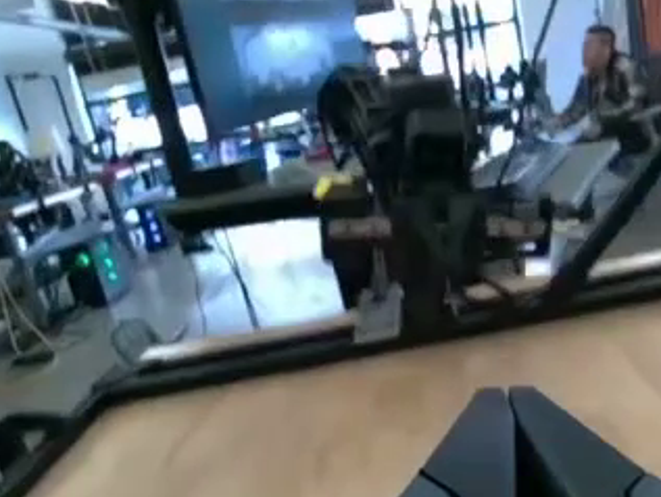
Q1. What's the range from the camera to point (651, 19)?
Options: 6.3 meters | 3.3 meters
A1. 3.3 meters

Q2. Would point (516, 410) be more than 0.04 meters from the camera in this shot?
Options: No | Yes
A2. Yes

Q3. Give the depth of point (311, 86) relative to the camera.
Options: 1.4 meters | 2.0 meters
A3. 1.4 meters

Q4. How far off is point (103, 301) from whoever took this picture?
Options: 7.5 meters | 2.2 meters | 4.1 meters
A4. 4.1 meters

Q5. please estimate depth for point (224, 117)
Options: 0.5 meters | 0.8 meters | 1.2 meters | 1.9 meters
A5. 1.2 meters

Q6. Given point (349, 11) and point (513, 454), return the one closer to the camera.
Options: point (349, 11) | point (513, 454)
A6. point (513, 454)

